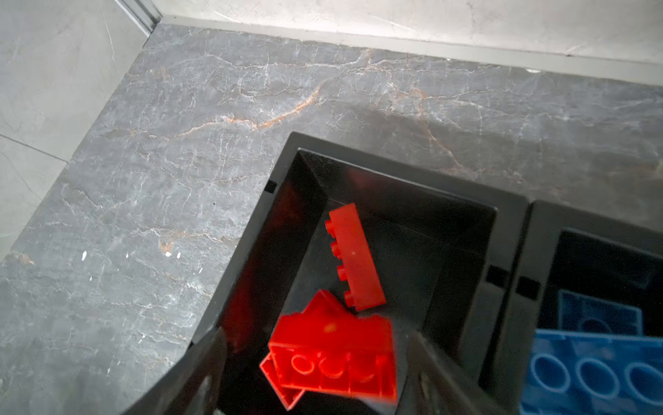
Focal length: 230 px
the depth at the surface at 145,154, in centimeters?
Roughly 30.1cm from the viewpoint.

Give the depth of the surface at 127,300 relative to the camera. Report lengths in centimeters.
24.1cm or so.

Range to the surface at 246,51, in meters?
Estimated at 0.298m.

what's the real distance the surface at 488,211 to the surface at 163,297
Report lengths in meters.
Straight line: 0.273m.

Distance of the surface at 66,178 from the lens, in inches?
13.3in from the camera.

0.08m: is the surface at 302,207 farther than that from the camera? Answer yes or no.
yes

